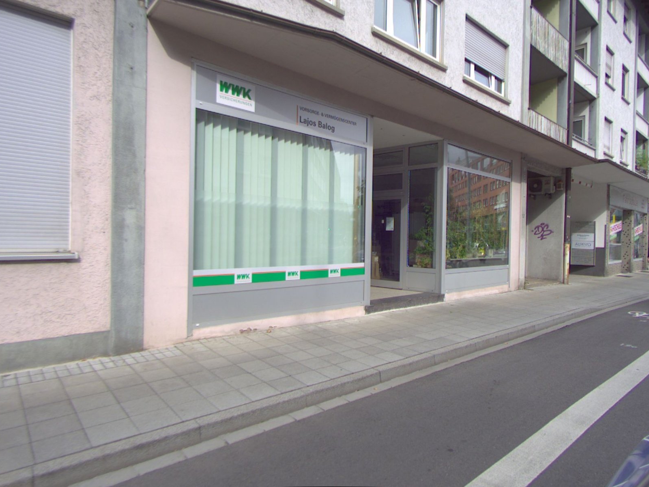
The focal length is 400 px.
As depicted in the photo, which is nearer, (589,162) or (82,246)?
(82,246)

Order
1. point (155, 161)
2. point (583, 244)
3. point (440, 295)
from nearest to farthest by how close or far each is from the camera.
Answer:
point (155, 161)
point (440, 295)
point (583, 244)

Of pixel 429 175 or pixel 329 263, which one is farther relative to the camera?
pixel 429 175

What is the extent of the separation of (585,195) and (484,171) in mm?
10371

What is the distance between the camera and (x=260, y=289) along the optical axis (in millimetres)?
5669

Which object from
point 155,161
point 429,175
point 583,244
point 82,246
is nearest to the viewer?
point 82,246

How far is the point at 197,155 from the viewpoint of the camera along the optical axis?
5.19 meters

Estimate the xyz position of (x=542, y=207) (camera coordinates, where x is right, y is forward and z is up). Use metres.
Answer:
(7.53, 13.75, 1.21)

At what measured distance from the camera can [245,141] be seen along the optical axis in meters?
5.56

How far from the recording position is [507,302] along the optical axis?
28.3ft

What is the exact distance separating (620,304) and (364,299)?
282 inches

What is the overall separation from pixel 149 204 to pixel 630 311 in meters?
9.78

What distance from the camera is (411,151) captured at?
9.20 metres

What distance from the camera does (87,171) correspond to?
14.2ft

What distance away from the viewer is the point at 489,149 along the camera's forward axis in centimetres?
986

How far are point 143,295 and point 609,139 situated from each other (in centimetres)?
1874

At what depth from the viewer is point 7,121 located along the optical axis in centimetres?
394

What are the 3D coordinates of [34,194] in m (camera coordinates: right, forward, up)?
(-2.91, 4.11, 0.47)

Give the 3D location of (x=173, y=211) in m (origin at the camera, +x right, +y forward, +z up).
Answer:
(-1.80, 4.86, 0.37)

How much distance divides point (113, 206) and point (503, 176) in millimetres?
9217

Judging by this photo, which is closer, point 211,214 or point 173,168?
point 173,168

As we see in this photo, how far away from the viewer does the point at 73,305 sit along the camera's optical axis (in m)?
4.26

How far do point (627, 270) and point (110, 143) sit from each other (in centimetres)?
2163
